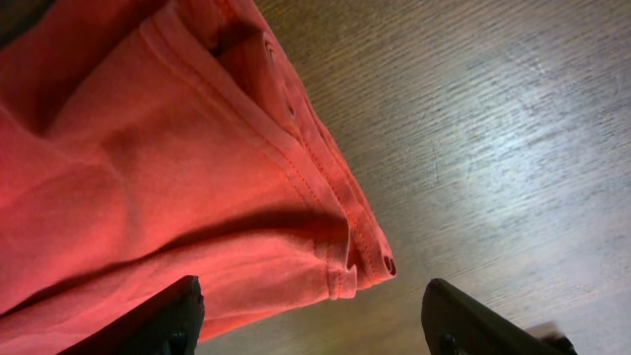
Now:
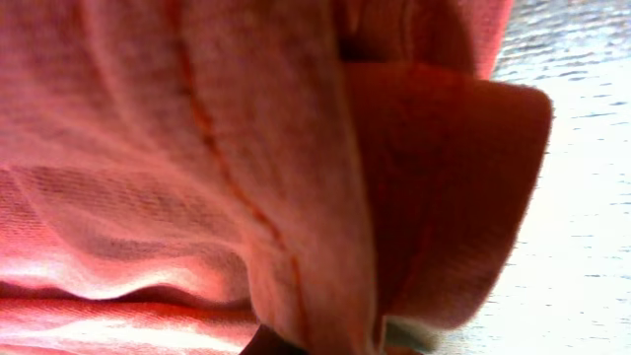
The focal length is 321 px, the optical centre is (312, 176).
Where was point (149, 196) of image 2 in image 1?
[156, 165]
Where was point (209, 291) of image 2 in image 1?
[203, 228]
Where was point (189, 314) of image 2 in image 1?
[196, 255]
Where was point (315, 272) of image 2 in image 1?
moved
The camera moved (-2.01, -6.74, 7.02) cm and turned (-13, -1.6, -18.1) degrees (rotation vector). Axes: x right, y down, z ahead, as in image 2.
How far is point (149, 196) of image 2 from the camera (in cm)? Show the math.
Match in image 1: (156, 165)
Lens distortion: small
Corrected for the turn = (156, 165) rotated by (13, 1.6, 18.1) degrees = (182, 43)
Parallax in y = 43 - 196 = -153 px
Pixels from centre = 43 - 176 = -133 px
Depth = (focal length * move down - pixels from centre * move ahead) / parallax = (321 * (-6.74) - (-133) * 7.02) / (-153) = (-2163.54 - (-933.66)) / (-153) = -1229.88 / (-153) = 8.0 cm
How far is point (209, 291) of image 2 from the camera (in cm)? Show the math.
Match in image 1: (203, 228)
Lens distortion: small
Corrected for the turn = (203, 228) rotated by (13, 1.6, 18.1) degrees = (213, 121)
Parallax in y = 121 - 291 = -170 px
Pixels from centre = 121 - 176 = -55 px
Depth = (focal length * move down - pixels from centre * move ahead) / parallax = (321 * (-6.74) - (-55) * 7.02) / (-170) = (-2163.54 - (-386.1)) / (-170) = -1777.44 / (-170) = 10.5 cm
